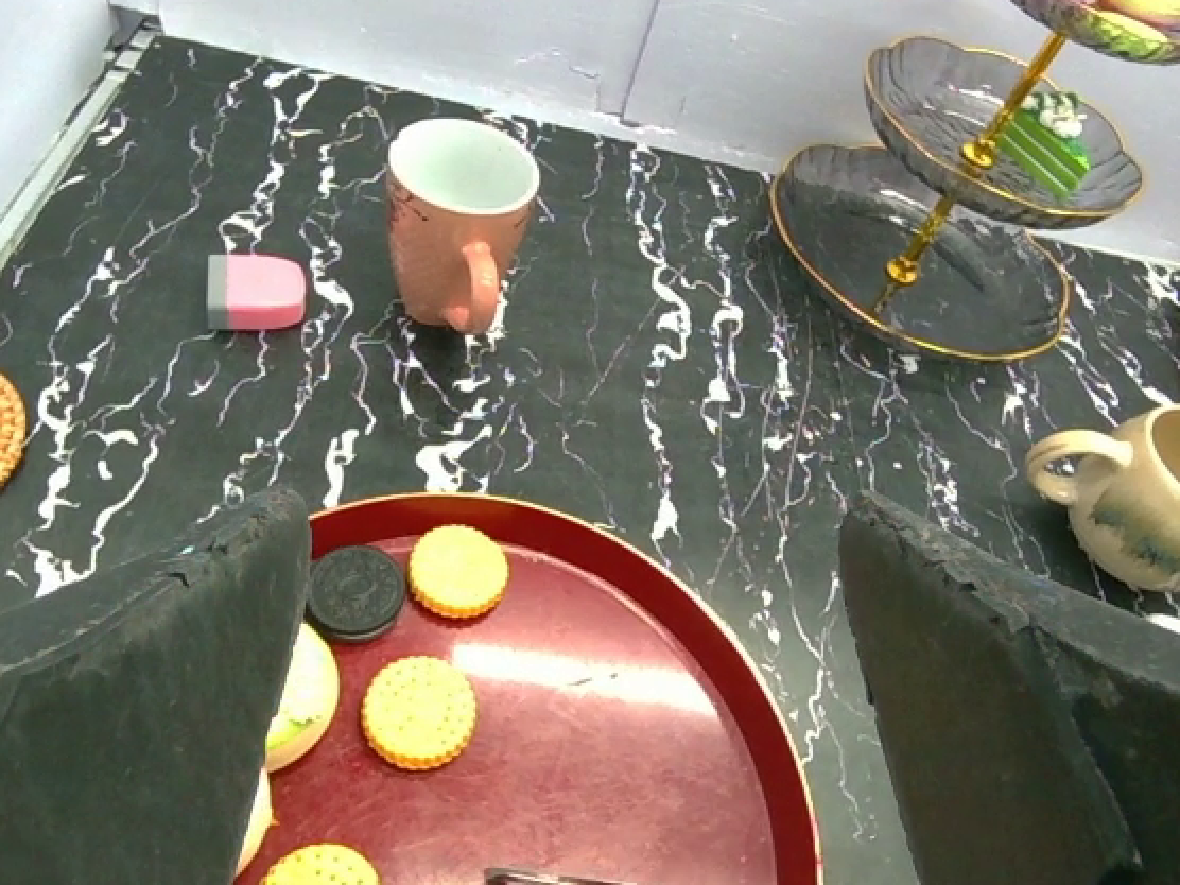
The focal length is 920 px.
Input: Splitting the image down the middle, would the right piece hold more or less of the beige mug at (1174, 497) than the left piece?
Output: more
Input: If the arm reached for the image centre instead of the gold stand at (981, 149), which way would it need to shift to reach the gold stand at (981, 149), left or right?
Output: right
